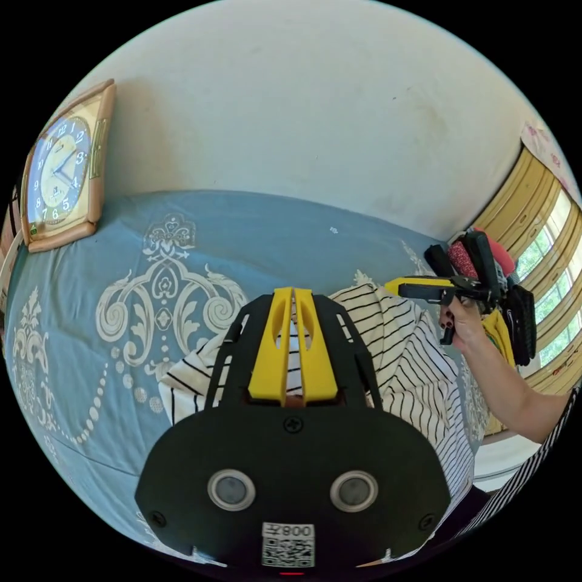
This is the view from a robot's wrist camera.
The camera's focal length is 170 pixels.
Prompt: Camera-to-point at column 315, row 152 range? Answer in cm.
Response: 38.3 centimeters.

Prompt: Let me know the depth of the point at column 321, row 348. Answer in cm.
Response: 7.9 centimeters.

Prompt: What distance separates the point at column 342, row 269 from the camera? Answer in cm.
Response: 39.0 centimeters.

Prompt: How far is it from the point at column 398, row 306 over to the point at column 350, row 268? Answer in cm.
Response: 17.1 centimeters.

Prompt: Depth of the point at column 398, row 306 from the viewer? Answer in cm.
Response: 40.4 centimeters.

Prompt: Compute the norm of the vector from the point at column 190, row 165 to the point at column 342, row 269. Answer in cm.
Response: 47.7 centimeters.

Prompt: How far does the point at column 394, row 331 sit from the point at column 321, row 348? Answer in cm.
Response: 36.4 centimeters.

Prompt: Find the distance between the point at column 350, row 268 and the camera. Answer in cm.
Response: 40.4 centimeters.

